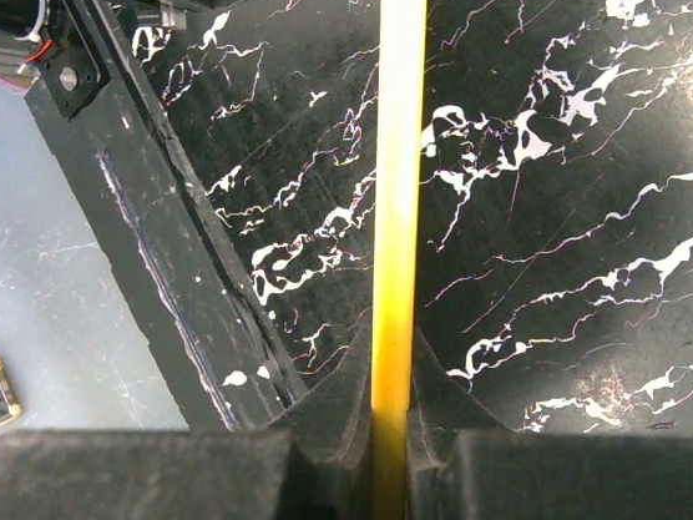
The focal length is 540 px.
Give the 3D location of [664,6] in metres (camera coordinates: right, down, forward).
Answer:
(0.159, -0.127, 0.255)

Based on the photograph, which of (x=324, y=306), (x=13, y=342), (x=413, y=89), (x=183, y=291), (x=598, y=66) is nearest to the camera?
(x=413, y=89)

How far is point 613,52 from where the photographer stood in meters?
0.271

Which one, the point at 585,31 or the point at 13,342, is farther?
the point at 13,342

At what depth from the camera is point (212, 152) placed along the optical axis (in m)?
0.435

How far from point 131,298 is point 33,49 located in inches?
9.46

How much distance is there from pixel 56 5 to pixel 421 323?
41.9cm

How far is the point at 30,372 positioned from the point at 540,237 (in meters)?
0.599

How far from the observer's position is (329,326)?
0.406 meters

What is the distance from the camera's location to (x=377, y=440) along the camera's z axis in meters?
0.090

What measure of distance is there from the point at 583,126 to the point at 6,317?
2.125ft

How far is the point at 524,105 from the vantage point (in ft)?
0.988

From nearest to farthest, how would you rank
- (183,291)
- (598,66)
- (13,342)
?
(598,66), (183,291), (13,342)

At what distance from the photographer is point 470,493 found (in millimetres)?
34

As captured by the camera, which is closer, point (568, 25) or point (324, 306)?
point (568, 25)

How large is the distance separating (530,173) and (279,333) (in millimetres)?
231

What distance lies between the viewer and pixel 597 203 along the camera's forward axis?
28.9cm

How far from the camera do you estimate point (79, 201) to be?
0.535 metres

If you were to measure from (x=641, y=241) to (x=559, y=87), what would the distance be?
0.096 meters

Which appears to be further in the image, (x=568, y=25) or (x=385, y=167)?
(x=568, y=25)

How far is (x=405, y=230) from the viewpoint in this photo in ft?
0.265

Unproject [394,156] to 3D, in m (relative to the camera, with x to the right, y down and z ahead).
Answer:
(0.007, -0.015, 0.078)

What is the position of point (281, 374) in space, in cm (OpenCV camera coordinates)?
(-5.2, 9.3, 44.3)
